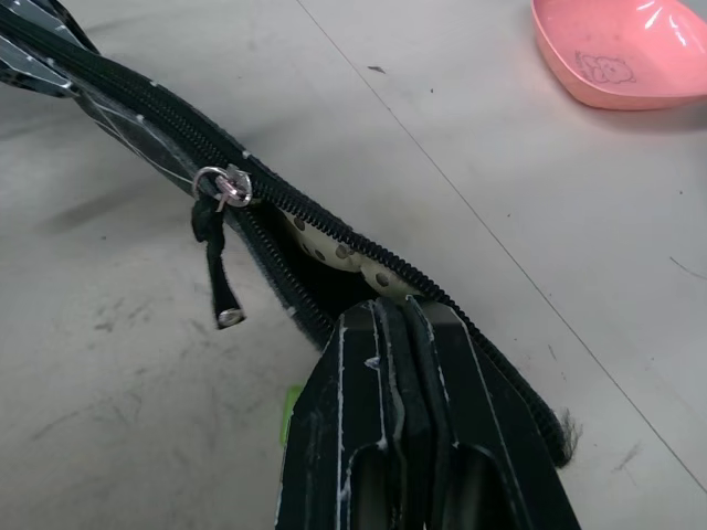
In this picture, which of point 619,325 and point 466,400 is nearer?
point 466,400

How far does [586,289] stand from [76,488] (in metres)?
0.261

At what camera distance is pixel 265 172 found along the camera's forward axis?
11.5 cm

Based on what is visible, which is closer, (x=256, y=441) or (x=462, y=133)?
(x=256, y=441)

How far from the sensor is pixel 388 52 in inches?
13.00

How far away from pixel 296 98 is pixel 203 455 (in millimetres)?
226

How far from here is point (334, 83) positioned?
306mm

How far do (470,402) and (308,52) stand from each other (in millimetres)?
318

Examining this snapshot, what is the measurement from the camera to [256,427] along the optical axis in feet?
0.621

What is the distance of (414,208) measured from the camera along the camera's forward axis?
257mm

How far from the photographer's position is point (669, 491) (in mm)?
188

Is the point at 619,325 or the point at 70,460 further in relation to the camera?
the point at 619,325

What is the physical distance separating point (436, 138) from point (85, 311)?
0.230m

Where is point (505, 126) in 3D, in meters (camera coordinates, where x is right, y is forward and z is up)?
(0.109, 0.300, 0.097)

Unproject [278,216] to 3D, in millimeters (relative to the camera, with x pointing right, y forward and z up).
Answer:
(-18, 115, 13)

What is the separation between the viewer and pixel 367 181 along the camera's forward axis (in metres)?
0.265

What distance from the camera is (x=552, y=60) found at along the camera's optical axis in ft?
1.022
